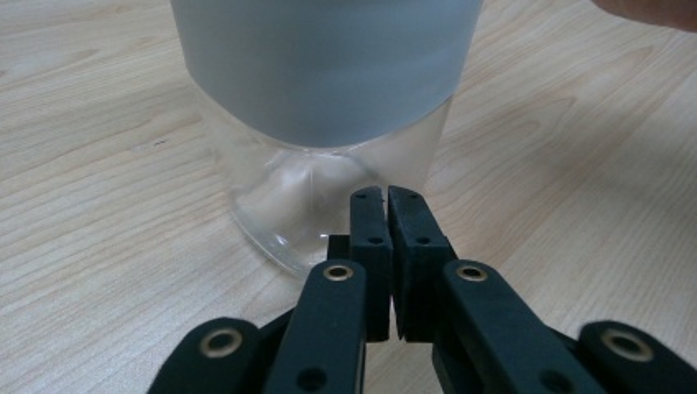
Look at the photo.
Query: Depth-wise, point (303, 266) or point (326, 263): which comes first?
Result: Point (326, 263).
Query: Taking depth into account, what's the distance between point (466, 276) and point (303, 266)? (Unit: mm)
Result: 148 mm.
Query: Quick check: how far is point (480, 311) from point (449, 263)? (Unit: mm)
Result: 16 mm.
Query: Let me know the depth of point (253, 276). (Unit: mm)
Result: 202 mm.
